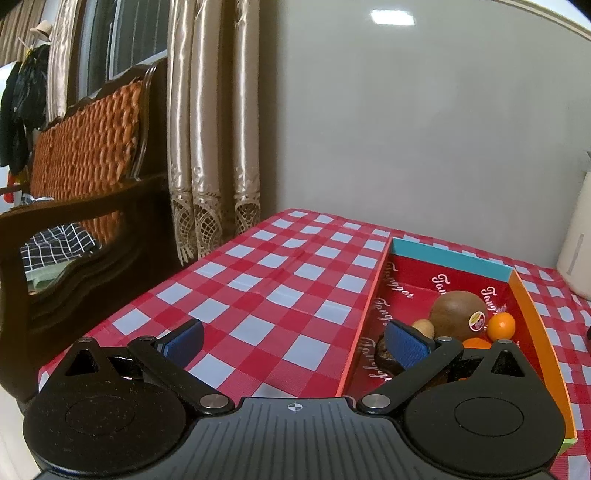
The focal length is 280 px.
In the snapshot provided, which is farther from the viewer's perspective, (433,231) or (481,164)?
(433,231)

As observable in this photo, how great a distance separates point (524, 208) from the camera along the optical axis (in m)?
0.399

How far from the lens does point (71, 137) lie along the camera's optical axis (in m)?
0.781

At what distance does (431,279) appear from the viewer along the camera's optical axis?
30.7 cm

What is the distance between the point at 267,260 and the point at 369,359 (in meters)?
0.203

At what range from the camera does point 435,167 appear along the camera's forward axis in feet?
1.526

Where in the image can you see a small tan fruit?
(424,328)

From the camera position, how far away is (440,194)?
0.479 metres

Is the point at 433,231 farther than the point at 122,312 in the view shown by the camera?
Yes

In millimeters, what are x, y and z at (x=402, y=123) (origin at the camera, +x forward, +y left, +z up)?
(462, -208, 255)

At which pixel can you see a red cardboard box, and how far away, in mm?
(369, 306), 200 mm

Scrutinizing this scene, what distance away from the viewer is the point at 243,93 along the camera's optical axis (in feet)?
1.625

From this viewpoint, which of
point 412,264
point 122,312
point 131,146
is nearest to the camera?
point 122,312

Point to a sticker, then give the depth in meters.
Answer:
(477, 321), 0.199 meters

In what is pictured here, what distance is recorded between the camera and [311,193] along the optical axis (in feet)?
2.000

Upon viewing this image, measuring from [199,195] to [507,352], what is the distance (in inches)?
22.21

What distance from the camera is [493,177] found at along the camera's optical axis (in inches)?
16.31

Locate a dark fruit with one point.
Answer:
(388, 356)

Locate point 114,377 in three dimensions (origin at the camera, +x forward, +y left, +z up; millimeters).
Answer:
(61, 52, -35)

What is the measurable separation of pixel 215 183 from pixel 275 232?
195mm

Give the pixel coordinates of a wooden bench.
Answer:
[85, 192]

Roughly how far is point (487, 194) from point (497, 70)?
0.253 m
